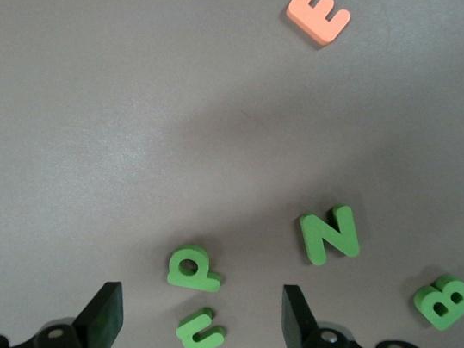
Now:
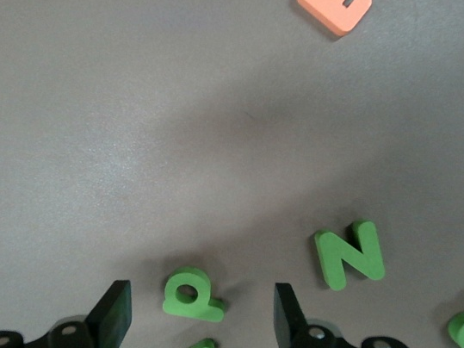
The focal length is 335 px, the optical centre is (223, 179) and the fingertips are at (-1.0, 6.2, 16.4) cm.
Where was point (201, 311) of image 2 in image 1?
[201, 282]
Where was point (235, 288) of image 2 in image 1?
[230, 264]
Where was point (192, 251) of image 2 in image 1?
[193, 231]
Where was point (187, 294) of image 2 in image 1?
[189, 268]
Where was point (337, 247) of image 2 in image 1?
[318, 228]
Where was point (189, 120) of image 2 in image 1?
[192, 116]
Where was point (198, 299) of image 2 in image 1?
[198, 272]
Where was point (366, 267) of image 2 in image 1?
[343, 245]
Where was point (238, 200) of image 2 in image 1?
[233, 186]
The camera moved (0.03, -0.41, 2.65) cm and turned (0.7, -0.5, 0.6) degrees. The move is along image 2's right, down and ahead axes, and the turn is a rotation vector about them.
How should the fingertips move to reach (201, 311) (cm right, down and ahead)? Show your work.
In image 1: (201, 282)
Lens distortion: small
With the camera's turn undone = (201, 282) rotated by (-0.7, 0.5, -0.6) degrees = (205, 287)
Parallax in y = 287 - 311 = -24 px
Pixels from centre = 287 - 179 = 108 px
Depth = (focal length * move down - pixels from centre * move ahead) / parallax = (335 * (-0.41) - 108 * 2.65) / (-24) = (-137.35 - 286.2) / (-24) = -423.55 / (-24) = 17.6 cm
Right of the camera = (x - centre x) * depth / focal length = (201 - 223) * 17.6 / 335 = -1.2 cm
Down from the camera = (y - centre y) * depth / focal length = (311 - 179) * 17.6 / 335 = 6.9 cm
Offset = (right, down, depth) - fingertips = (-1.2, 6.9, 17.6) - (-1.0, 6.2, 16.4) = (-0.2, 0.7, 1.2) cm
Between the fingers? maybe
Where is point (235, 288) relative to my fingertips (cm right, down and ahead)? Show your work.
In image 1: (230, 264)
Lens distortion: small
With the camera's turn undone = (230, 264) rotated by (-0.7, 0.5, -0.6) degrees = (234, 268)
Parallax in y = 268 - 288 = -20 px
Pixels from centre = 268 - 179 = 89 px
Depth = (focal length * move down - pixels from centre * move ahead) / parallax = (335 * (-0.41) - 89 * 2.65) / (-20) = (-137.35 - 235.85) / (-20) = -373.2 / (-20) = 18.7 cm
Right of the camera = (x - centre x) * depth / focal length = (235 - 223) * 18.7 / 335 = 0.7 cm
Down from the camera = (y - centre y) * depth / focal length = (288 - 179) * 18.7 / 335 = 6.1 cm
Offset = (right, down, depth) - fingertips = (0.7, 6.1, 18.7) - (-1.0, 6.2, 16.4) = (1.7, -0.1, 2.3) cm
Between the fingers? no
